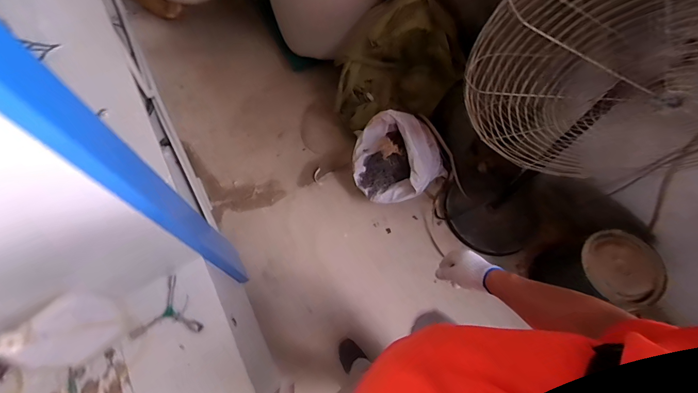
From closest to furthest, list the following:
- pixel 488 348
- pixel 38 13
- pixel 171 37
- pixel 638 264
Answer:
1. pixel 488 348
2. pixel 638 264
3. pixel 38 13
4. pixel 171 37

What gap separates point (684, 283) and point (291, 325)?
62.00 inches

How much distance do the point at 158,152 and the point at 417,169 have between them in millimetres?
1014

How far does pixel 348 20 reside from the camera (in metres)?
1.858

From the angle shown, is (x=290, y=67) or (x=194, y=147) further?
(x=290, y=67)

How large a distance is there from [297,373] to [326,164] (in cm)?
96.1

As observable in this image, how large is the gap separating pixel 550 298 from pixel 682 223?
1.040 m

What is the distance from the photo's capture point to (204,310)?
94.4 cm

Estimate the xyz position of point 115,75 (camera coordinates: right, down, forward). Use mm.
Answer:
(-857, -444, 1265)

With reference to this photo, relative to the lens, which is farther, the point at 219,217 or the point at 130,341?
the point at 219,217

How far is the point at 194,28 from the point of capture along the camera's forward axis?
88.46 inches

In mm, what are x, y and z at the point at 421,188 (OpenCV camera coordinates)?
(322, -34, 1527)

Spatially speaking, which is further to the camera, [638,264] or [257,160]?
[257,160]

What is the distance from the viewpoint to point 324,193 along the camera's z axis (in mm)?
1740

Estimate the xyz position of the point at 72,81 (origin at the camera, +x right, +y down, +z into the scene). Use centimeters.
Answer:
(-96.5, -40.1, 120.1)

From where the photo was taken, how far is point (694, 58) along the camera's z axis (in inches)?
24.14

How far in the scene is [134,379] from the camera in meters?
0.871

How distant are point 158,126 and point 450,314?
164.8 centimetres

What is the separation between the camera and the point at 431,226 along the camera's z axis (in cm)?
169.7

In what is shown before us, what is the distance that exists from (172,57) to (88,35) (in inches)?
36.38

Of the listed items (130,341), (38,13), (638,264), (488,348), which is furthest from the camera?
(38,13)

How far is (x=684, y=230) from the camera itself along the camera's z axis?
47.27 inches

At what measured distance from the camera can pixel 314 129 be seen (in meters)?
1.874
